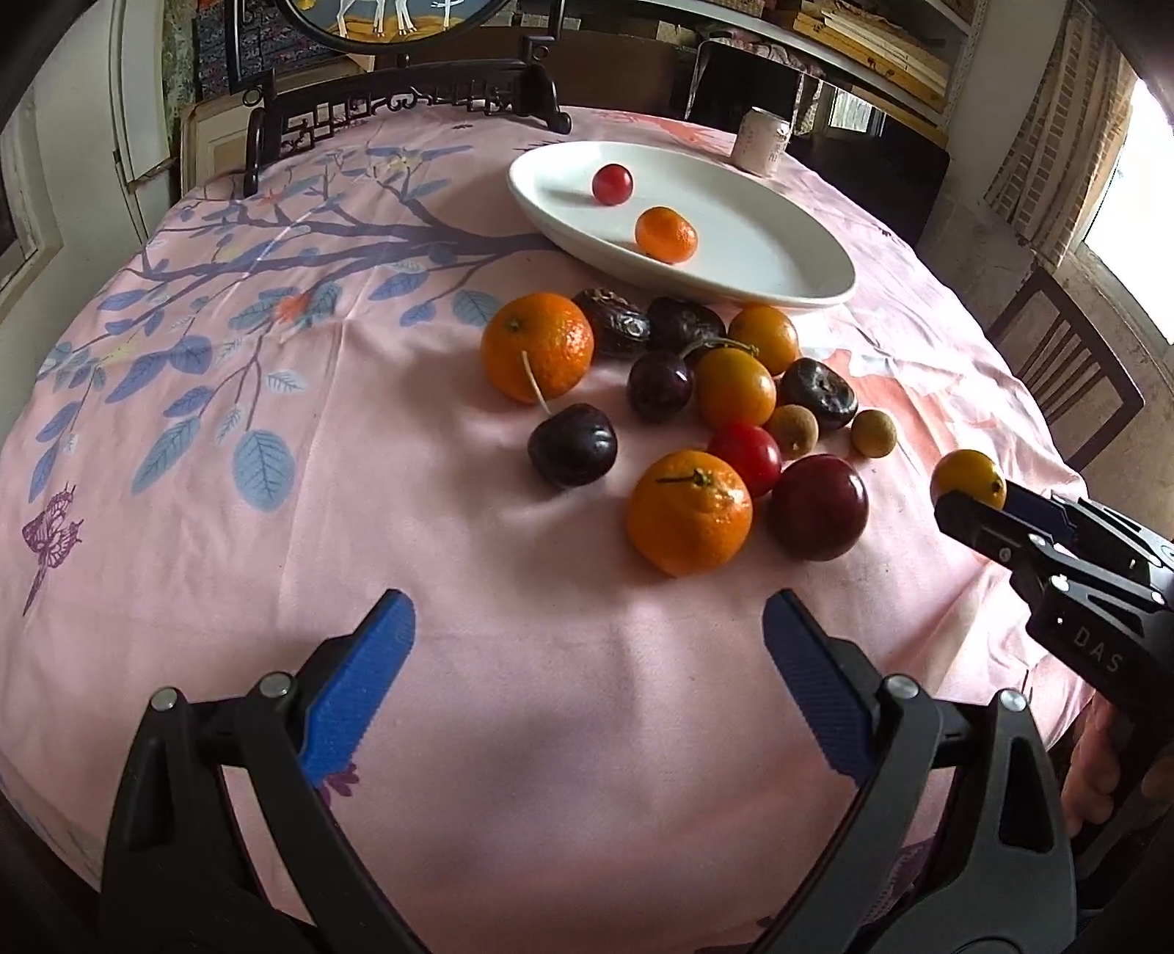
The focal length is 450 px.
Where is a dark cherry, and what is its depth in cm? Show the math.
Location: (572, 448)
Edges: (535, 467), (613, 428)
Apparent size = √((613 - 535)² + (467 - 428)²) = 87 px
True size ≈ 3.0 cm
Depth = focal length × true size / apparent size = 450 × 3.0 / 87 = 15.5 cm
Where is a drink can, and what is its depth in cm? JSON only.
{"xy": [764, 133], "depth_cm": 41.3}
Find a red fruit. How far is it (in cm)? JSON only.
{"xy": [748, 448], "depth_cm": 15.4}
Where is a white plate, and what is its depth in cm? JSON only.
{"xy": [760, 249], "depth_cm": 29.8}
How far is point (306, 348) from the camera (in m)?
0.182
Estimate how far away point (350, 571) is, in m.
0.130
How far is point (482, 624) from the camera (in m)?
0.129
